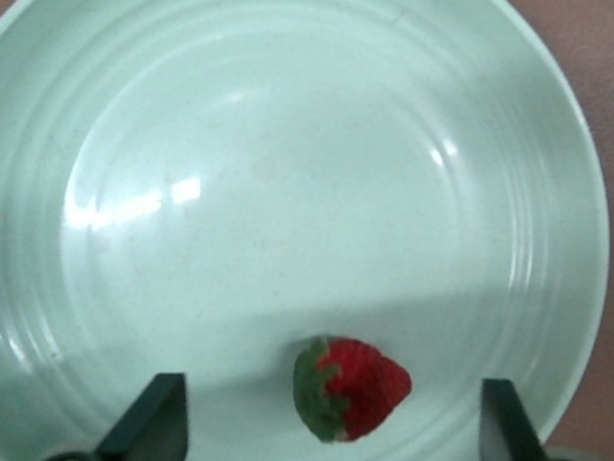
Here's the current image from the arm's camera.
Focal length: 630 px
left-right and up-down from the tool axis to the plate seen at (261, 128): left 1.0 inches, up 3.1 inches
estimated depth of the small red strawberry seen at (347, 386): 7.1 inches
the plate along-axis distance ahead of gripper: 1.6 inches
